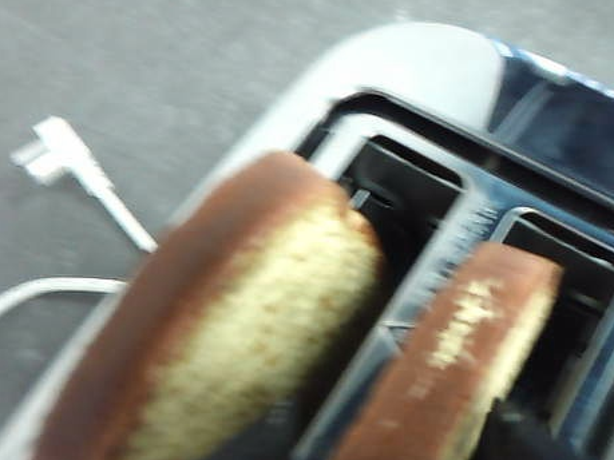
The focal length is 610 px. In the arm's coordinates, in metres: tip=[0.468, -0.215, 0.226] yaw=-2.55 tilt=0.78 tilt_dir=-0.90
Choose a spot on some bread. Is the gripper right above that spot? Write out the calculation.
Bread: at (416, 431)
Going straight down, the gripper lands at: (392, 418)
Gap right in the picture ≈ 0.006 m
Gap up in the picture ≈ -0.005 m
Picture right, in the arm's axes = (cos(yaw), sin(yaw)) = (cos(-2.55), sin(-2.55)) = (-0.830, -0.558)
Picture up, in the arm's axes = (-sin(yaw), cos(yaw)) = (0.558, -0.830)
Move = gap right × picture right + gap up × picture up = 0.006 × (-0.830, -0.558) + (-0.005) × (0.558, -0.830) = (-0.008, 0.001) m
Target = tip + move = (0.468, -0.215) + (-0.008, 0.001) = (0.460, -0.214) m
Length of the move = √((-0.008)² + 0.001²) = 0.008 m
Lined up (within 0.02 m)? 0.008 < 0.02, so yes
